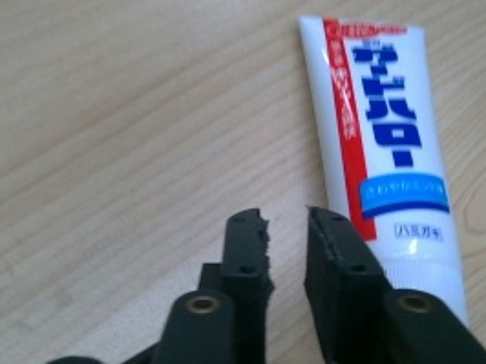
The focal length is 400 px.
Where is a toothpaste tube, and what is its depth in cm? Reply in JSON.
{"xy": [364, 57], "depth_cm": 16.5}
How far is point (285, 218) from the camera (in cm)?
15.9
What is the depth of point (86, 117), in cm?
17.3
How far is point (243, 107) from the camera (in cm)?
17.7
